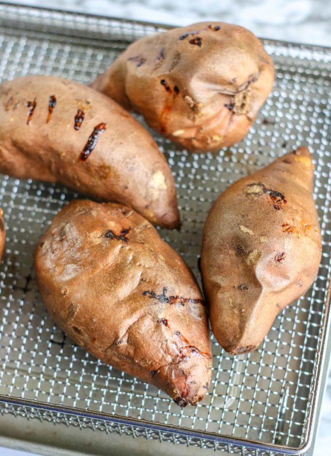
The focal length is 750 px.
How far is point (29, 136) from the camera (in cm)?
49.2
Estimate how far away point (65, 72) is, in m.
0.594
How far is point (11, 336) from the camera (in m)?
0.520
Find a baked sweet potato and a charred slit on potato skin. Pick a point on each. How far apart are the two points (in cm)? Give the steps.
Baked sweet potato: pixel (261, 249), depth ≈ 45.6 cm
Charred slit on potato skin: pixel (171, 298), depth ≈ 45.9 cm
Difference in the image plane ≈ 6.3 cm
Depth difference = 45.9 - 45.6 = 0.3 cm
Total distance = √(difference in the image plane² + depth difference²) = √(6.3² + 0.3²) = 6.3 cm
